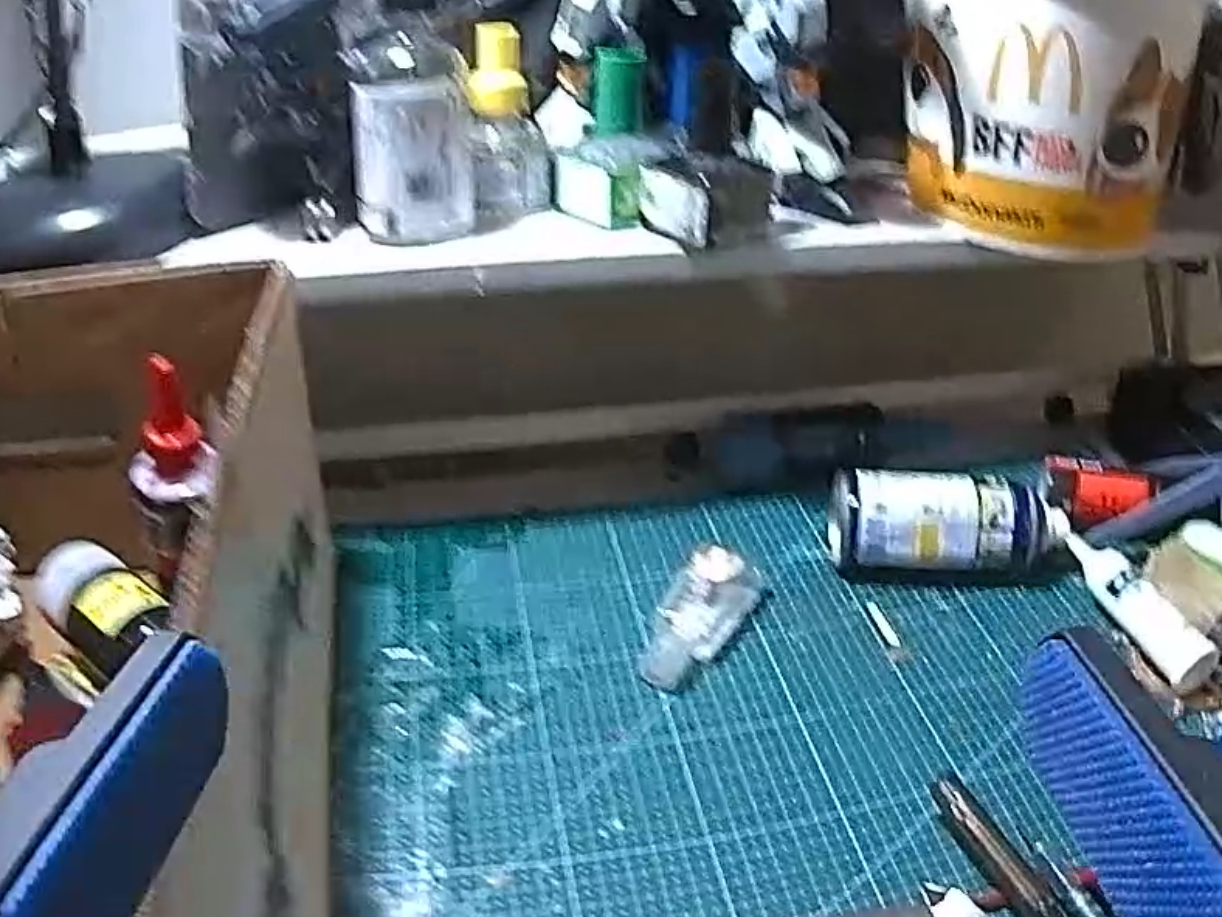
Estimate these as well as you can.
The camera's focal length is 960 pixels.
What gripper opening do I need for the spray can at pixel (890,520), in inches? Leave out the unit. 1.8
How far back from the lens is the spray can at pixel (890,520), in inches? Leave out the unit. 16.4
